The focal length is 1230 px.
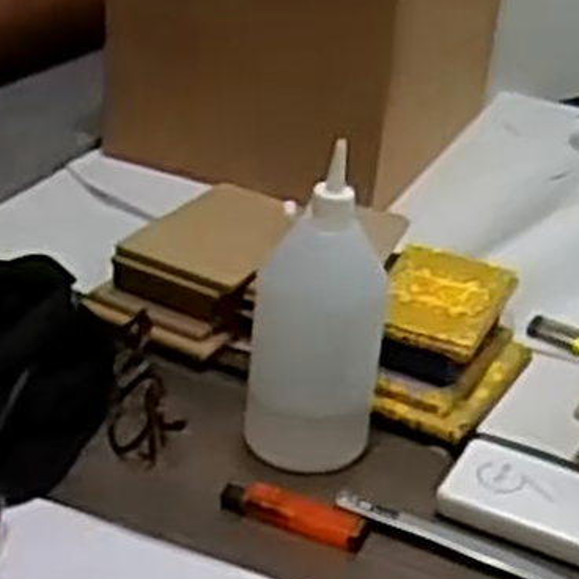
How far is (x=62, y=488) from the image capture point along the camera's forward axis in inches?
28.31

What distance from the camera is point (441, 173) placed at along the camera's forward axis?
3.754 feet

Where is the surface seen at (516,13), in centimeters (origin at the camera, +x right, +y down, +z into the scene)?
(34.5, -41.9, 186.5)

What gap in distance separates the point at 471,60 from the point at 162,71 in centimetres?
34.0

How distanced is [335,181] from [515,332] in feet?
0.850

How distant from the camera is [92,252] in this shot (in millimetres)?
944

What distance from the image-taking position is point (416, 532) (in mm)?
699

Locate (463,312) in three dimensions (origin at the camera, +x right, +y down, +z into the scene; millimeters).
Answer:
(116, 15, 812)

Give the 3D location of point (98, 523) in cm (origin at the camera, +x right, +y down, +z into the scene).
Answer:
(-10.7, 13.1, 68.9)

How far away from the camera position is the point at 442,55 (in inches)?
44.00

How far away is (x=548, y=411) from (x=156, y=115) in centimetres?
45.8

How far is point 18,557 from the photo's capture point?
2.140ft

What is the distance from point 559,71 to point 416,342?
3.964 ft

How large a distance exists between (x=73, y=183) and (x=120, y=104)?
3.30 inches

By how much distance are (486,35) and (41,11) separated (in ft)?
1.470

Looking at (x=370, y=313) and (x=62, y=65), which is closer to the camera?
(x=370, y=313)

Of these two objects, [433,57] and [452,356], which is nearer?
[452,356]

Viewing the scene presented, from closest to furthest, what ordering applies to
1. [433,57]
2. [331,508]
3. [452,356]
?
[331,508] < [452,356] < [433,57]

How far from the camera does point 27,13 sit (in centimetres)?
124.1

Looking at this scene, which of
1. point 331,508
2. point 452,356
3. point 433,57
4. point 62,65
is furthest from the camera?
point 62,65

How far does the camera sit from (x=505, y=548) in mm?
689

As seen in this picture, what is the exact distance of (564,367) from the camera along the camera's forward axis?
0.858 m
